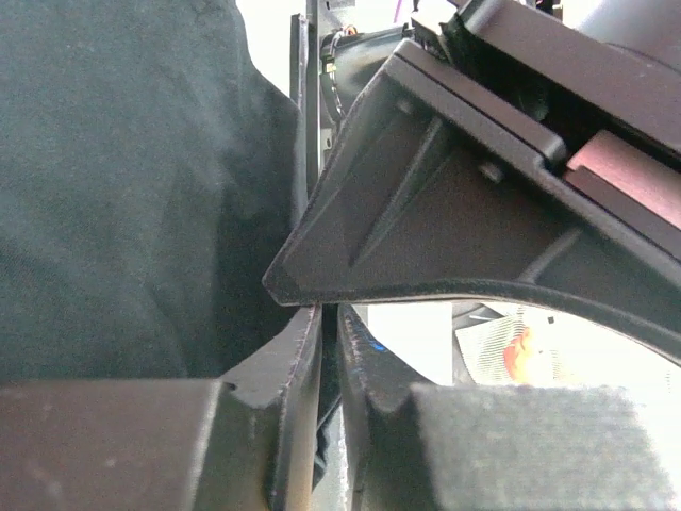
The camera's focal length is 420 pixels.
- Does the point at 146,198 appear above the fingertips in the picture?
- yes
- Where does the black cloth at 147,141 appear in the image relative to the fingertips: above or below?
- above
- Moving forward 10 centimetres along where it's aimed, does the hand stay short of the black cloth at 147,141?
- no
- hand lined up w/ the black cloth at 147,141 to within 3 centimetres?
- no
